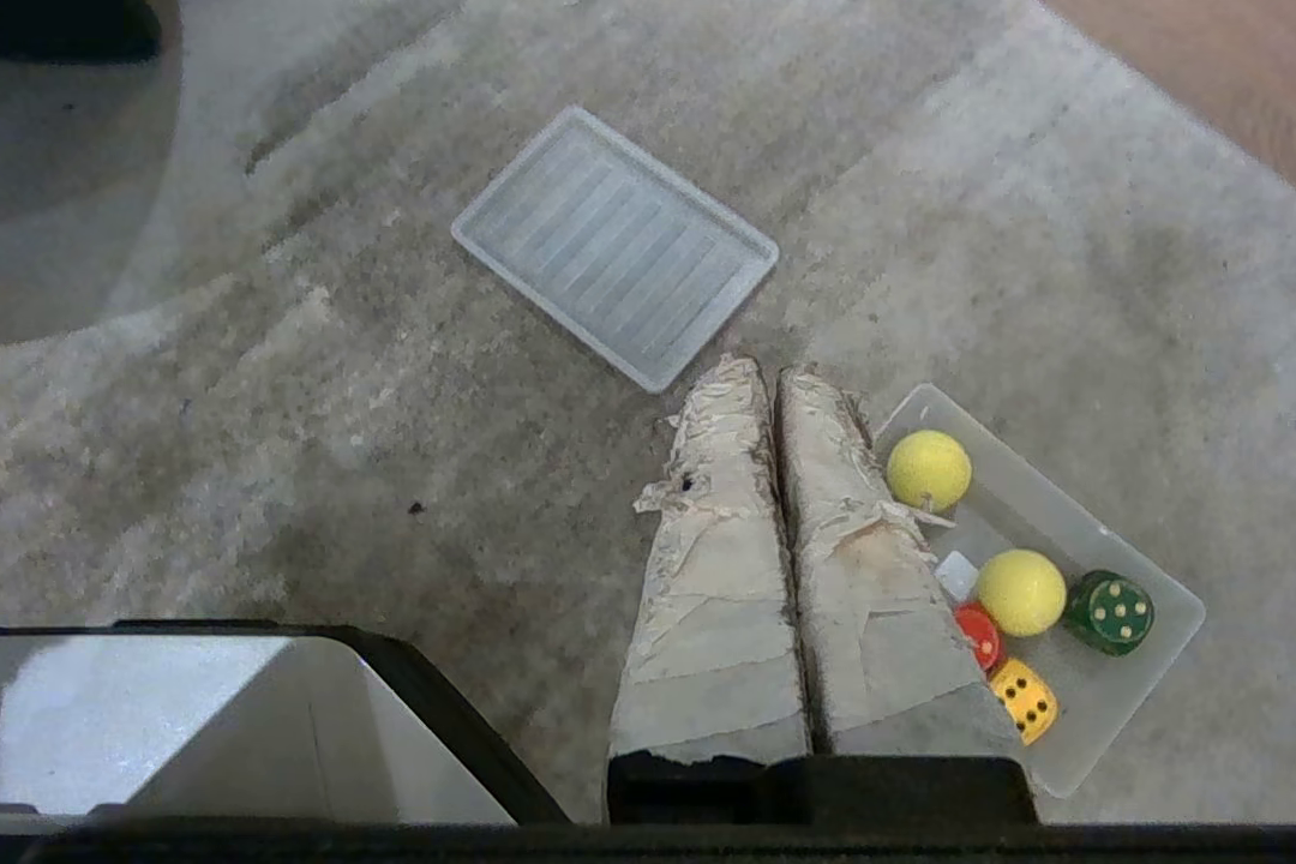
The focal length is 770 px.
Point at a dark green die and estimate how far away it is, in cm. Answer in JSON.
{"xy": [1108, 616], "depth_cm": 56.4}
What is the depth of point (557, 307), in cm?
70.3
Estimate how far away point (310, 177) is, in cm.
76.0
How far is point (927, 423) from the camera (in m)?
0.61
